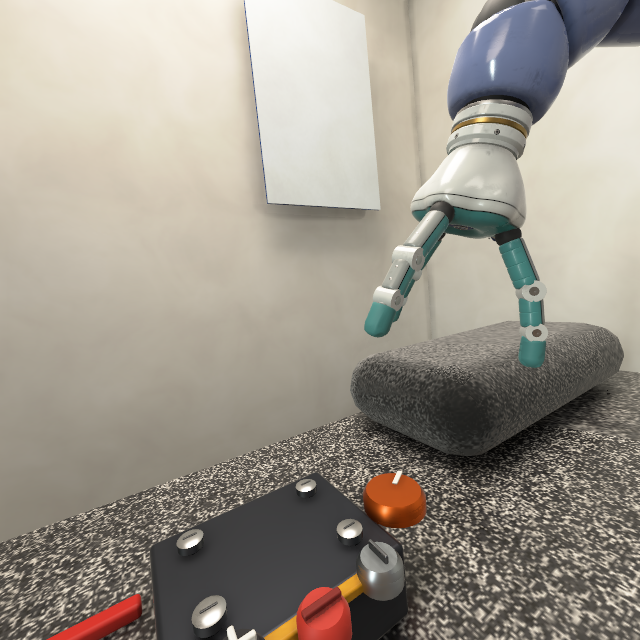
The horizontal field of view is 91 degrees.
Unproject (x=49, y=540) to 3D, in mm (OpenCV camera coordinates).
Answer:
(-530, 432, 614)

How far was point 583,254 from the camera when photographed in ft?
4.76

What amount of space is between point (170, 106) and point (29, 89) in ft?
1.53

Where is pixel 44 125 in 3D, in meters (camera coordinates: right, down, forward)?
(-1.000, -0.706, 1.138)

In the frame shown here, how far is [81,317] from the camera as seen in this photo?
1.21 m

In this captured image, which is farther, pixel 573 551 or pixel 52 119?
pixel 52 119

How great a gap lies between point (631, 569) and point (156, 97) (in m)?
1.92

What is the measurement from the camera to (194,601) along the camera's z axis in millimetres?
350

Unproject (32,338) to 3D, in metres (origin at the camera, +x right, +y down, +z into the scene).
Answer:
(-1.041, 0.067, 1.134)

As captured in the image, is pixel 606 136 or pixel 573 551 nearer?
pixel 573 551

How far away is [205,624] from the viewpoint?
0.31 metres

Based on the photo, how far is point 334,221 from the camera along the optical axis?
1.80m

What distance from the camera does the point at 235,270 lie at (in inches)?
59.44

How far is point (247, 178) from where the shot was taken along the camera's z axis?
1529 mm

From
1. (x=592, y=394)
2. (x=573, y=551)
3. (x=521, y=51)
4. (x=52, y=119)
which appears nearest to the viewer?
(x=521, y=51)

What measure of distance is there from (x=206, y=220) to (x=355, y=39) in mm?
1312

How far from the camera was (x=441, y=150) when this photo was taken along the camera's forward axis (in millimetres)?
1992

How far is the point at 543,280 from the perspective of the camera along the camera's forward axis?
63.15 inches

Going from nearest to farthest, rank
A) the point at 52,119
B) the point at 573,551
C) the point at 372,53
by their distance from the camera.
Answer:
the point at 573,551, the point at 52,119, the point at 372,53

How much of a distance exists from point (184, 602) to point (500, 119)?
0.56 m

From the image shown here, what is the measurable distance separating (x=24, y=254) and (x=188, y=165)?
707 mm

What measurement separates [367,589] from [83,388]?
1311mm
